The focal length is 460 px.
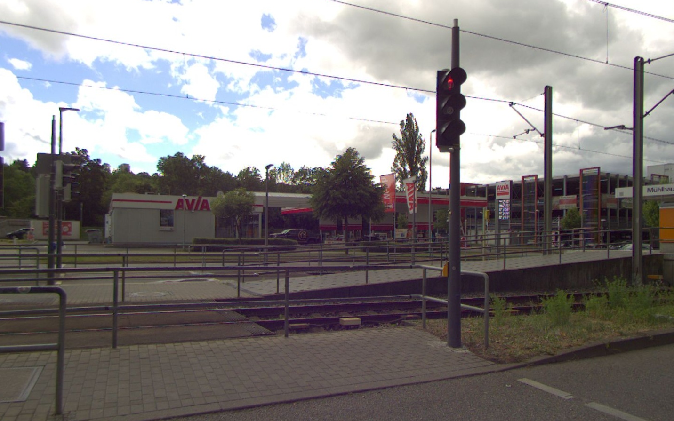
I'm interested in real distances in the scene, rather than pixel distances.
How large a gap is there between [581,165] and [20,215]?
84.7m

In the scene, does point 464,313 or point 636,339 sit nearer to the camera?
point 636,339

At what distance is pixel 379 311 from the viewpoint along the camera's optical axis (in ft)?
30.7

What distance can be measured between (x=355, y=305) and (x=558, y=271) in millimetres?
8584

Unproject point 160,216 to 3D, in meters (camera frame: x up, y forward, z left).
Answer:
(-0.46, 39.41, 15.43)

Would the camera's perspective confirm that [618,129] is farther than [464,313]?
Yes

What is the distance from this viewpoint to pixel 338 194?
109ft

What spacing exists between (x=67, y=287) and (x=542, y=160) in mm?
17631

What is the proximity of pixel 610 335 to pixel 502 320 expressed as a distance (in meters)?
1.42

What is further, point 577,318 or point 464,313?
point 464,313

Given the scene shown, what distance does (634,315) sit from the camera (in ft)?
25.6

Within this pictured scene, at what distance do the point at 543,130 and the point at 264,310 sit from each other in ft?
50.5

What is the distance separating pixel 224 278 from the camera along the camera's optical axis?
12.5 metres

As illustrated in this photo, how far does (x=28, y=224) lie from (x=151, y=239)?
3074 centimetres

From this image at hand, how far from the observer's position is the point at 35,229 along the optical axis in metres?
56.4

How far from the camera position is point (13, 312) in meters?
7.01

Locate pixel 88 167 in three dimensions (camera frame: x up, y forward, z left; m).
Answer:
(7.10, 76.71, 42.75)

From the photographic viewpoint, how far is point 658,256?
17.7m

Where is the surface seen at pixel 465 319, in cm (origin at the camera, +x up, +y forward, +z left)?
(-162, 727, -197)

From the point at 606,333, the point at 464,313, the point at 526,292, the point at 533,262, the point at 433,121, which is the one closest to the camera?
the point at 433,121

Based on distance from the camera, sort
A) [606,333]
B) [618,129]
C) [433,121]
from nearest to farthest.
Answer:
[433,121], [606,333], [618,129]

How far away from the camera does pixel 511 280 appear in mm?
14046

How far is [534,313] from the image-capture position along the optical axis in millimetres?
8052
